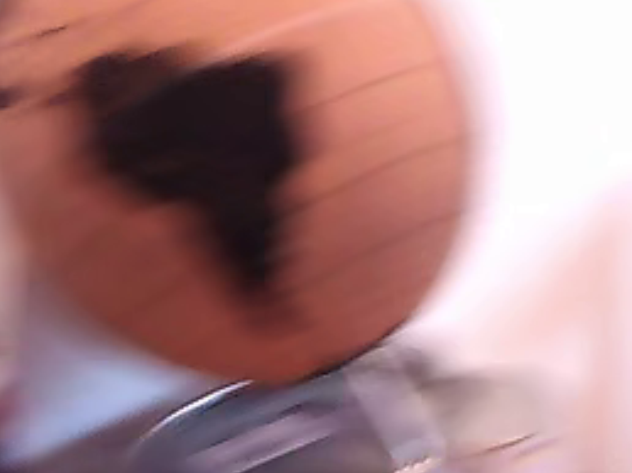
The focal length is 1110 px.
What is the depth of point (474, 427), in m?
0.65
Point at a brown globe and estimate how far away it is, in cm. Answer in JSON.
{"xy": [216, 116], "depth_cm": 44.9}
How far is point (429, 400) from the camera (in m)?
0.69
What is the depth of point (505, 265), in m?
0.87
